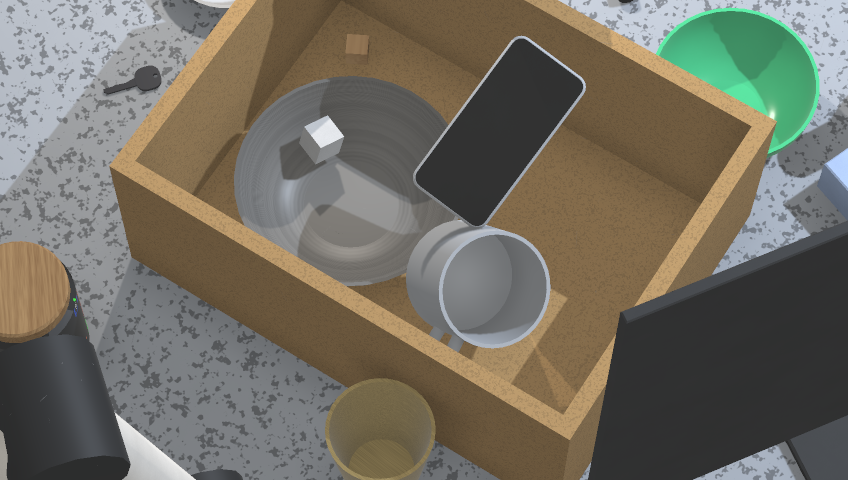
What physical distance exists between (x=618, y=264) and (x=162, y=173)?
373 mm

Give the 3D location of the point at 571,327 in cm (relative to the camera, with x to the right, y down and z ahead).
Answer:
(11.7, 6.9, 206.7)

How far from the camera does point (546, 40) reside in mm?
2031

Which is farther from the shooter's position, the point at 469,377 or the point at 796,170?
the point at 796,170

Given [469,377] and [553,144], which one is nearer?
[469,377]

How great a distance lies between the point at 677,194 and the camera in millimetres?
2115

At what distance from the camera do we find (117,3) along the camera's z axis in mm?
2187

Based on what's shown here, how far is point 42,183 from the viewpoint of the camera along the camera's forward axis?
212.0cm

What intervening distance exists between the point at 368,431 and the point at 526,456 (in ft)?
0.464

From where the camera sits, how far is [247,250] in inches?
75.41

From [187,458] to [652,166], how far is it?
441 mm

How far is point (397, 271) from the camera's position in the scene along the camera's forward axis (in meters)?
2.045

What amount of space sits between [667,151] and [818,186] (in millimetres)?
139

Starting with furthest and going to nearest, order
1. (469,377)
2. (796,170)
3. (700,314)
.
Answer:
(796,170)
(469,377)
(700,314)

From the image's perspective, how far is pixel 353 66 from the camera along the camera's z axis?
216.1cm

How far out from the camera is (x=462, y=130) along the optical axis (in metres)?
1.975

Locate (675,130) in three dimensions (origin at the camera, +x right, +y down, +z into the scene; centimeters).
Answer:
(19.6, -8.5, 203.1)
